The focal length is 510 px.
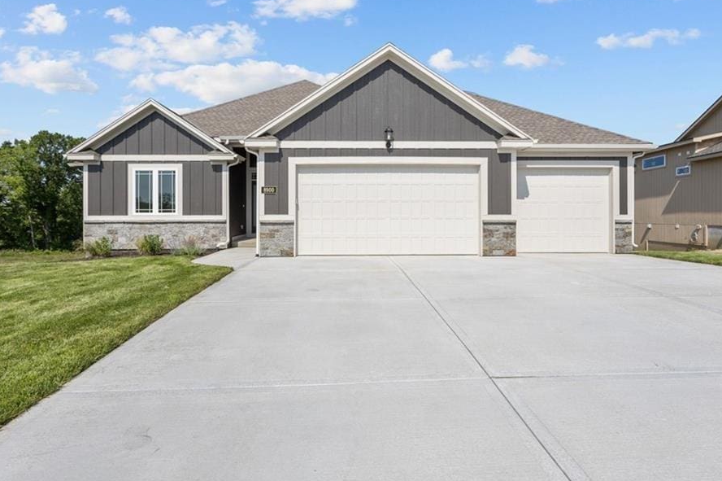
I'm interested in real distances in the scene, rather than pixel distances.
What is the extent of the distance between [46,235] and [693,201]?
28.5 meters

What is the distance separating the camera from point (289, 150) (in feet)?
45.6

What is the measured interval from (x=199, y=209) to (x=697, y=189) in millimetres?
19818

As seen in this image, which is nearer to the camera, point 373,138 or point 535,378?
point 535,378

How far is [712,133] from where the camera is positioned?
78.6 feet

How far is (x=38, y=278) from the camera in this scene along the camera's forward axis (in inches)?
395

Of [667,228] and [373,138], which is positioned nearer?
[373,138]

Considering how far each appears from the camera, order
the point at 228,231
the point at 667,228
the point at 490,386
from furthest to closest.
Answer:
the point at 667,228
the point at 228,231
the point at 490,386

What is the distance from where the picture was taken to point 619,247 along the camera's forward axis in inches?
592

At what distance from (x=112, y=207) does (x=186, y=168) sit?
2.65 meters

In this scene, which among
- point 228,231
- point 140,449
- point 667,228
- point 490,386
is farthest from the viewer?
point 667,228

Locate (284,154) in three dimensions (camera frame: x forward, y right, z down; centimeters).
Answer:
(1391, -208, -235)

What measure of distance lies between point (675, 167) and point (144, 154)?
22.1 metres

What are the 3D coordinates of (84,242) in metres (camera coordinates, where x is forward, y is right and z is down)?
(16.11, -8.79, 0.08)

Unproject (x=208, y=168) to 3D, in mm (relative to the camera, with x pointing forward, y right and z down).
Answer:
(16104, -4825, -2260)

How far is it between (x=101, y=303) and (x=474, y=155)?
10.2m

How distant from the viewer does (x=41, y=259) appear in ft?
52.7

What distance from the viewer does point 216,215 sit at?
16194 mm

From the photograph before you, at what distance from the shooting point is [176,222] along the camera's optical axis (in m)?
16.1

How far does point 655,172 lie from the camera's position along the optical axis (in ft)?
79.7

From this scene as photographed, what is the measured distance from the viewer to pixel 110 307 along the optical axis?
6925 millimetres

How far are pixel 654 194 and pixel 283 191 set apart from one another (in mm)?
19139

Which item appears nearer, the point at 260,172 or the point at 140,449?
the point at 140,449
